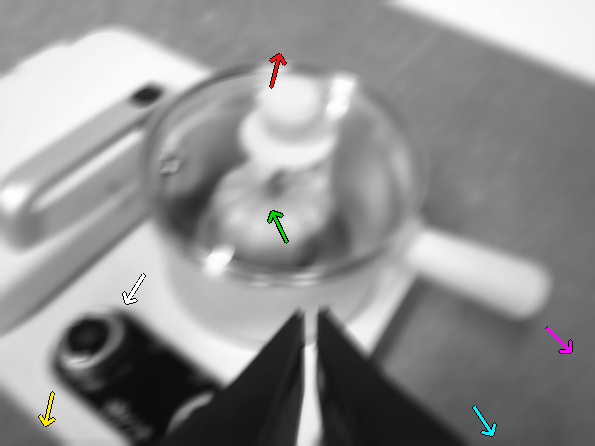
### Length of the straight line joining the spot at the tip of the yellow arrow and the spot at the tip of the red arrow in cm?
45.4

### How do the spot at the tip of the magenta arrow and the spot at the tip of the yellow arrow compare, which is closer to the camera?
spot at the tip of the yellow arrow

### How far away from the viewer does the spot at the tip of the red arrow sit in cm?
54.7

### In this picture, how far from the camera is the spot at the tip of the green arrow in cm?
27.3

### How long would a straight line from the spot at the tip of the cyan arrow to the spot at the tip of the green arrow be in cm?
21.7

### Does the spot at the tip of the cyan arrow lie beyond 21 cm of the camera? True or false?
True.

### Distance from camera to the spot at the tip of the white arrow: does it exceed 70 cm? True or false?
False.

